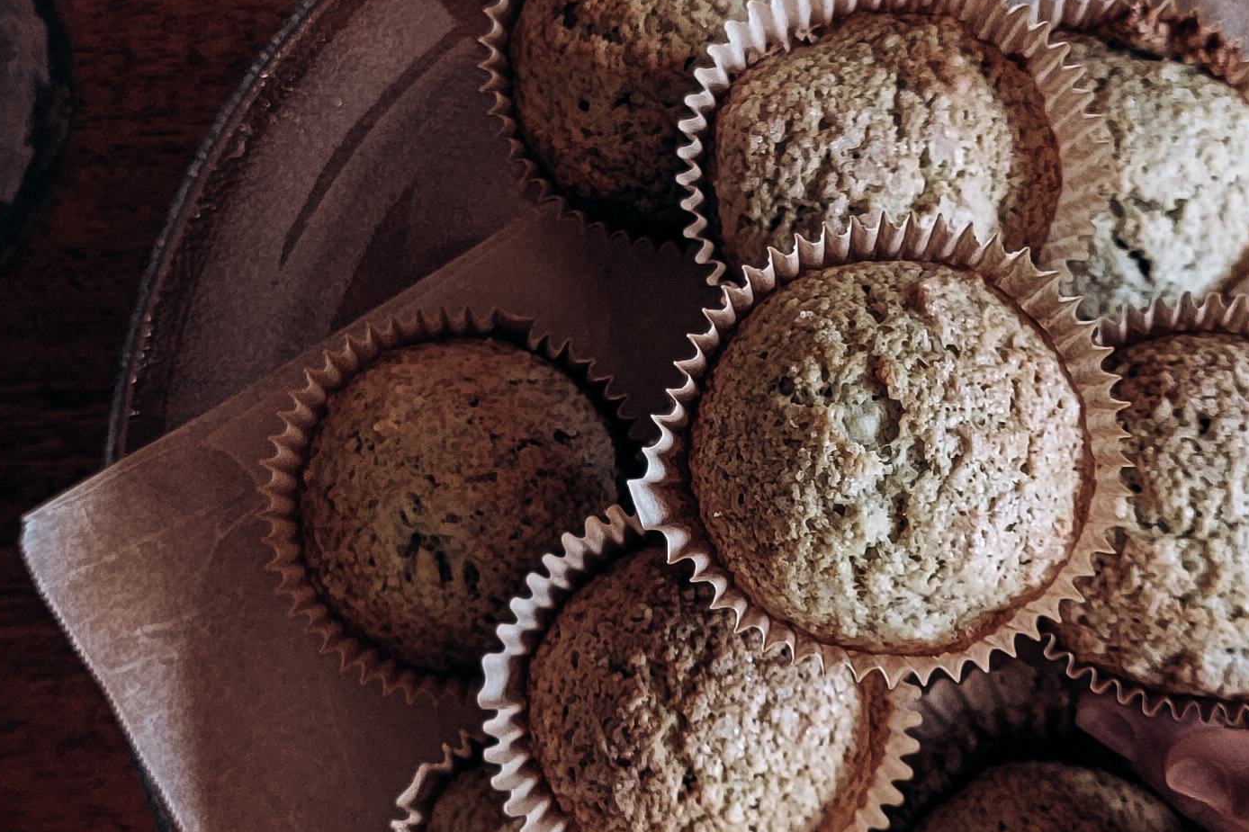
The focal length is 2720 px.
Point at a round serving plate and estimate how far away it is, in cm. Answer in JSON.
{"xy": [408, 221], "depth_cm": 43.9}
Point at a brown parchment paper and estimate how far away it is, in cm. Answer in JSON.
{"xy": [363, 746], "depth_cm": 43.1}
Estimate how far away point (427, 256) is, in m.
0.440
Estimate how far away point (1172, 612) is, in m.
0.389
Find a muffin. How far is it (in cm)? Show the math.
Position in the image: (890, 455)
Endpoints: (726, 339), (1057, 574)
Span in pixels = sqrt((1057 - 726)^2 + (574 - 339)^2) = 406 px
Physical span ≈ 5.4 cm
Depth = focal length * physical span / span in pixels = 2720 * 5.4 / 406 = 36.2 cm
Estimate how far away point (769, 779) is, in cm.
38.1
